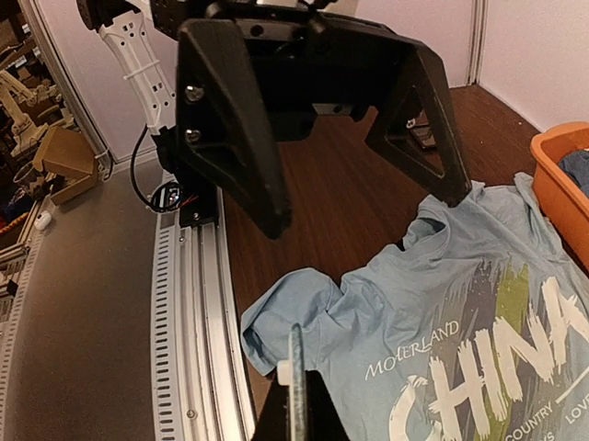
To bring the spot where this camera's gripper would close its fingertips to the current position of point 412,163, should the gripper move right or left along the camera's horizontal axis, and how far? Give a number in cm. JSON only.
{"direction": "right", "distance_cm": 5.4}

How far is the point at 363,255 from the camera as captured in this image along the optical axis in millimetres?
418

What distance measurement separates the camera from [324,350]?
31.7 cm

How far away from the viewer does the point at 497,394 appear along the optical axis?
26.1 centimetres

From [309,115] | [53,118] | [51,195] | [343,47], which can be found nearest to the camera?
[343,47]

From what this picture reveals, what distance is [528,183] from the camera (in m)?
0.417

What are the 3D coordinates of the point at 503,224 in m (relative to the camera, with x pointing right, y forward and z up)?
(0.302, 0.394, -0.010)

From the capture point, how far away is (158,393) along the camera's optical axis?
32.0cm

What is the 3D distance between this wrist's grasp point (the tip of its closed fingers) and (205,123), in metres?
0.107

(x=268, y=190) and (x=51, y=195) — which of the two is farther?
(x=51, y=195)

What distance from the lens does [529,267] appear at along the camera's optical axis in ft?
1.138

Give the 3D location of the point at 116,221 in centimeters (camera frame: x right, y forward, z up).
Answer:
(-35.9, 54.3, -0.7)

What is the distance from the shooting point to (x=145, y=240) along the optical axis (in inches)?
19.55

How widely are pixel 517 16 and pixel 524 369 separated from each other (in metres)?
0.739

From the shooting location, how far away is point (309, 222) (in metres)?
0.473

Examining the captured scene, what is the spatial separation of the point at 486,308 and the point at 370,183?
10.70 inches

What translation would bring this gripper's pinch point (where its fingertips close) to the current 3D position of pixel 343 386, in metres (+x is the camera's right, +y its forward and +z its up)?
(0.046, 0.210, -0.127)

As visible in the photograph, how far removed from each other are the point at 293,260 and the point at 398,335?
177mm

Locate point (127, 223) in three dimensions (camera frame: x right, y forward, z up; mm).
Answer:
(-327, 534, -11)

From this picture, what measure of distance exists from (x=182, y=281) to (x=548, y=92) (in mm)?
833

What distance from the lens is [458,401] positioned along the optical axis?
0.853 ft

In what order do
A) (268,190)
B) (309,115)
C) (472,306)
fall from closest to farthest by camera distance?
1. (268,190)
2. (309,115)
3. (472,306)

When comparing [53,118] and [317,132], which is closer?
[317,132]

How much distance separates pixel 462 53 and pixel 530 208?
0.536 meters

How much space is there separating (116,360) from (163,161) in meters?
0.315

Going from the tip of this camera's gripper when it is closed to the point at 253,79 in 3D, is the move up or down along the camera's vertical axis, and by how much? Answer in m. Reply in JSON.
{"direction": "up", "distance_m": 0.099}
